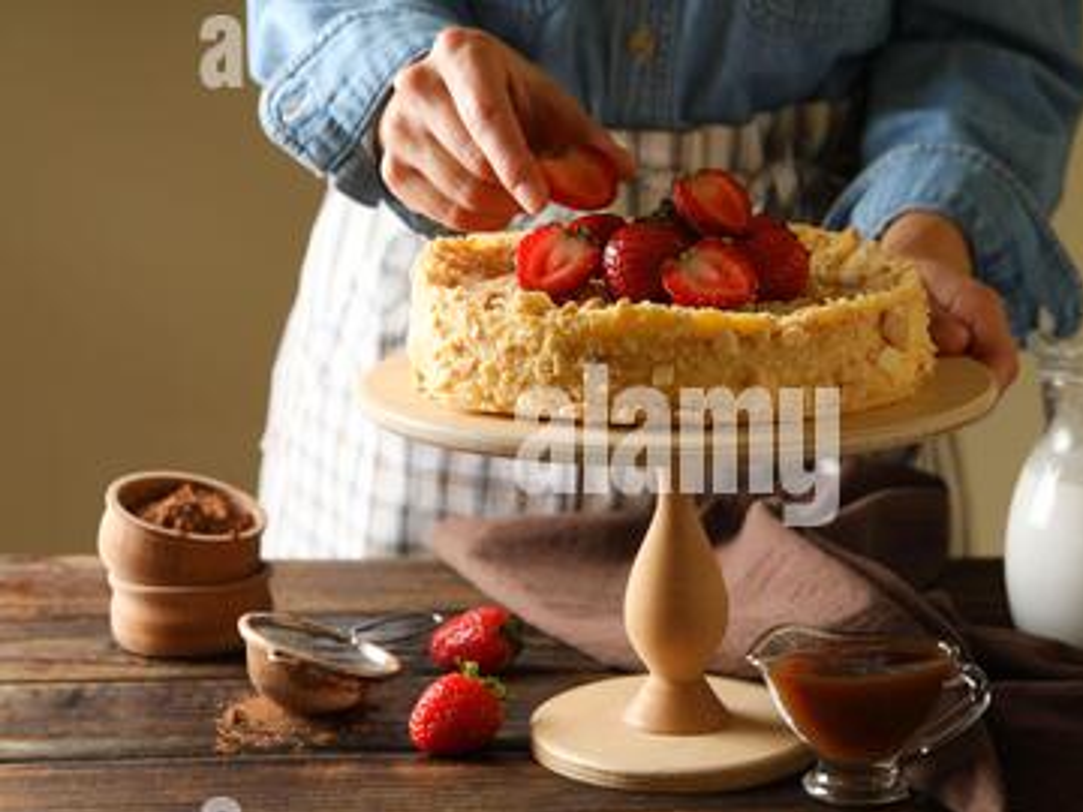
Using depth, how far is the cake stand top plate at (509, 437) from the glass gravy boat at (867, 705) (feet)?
0.6 ft.

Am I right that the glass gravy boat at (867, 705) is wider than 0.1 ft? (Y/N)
Y.

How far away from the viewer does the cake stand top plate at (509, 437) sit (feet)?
4.9 ft.

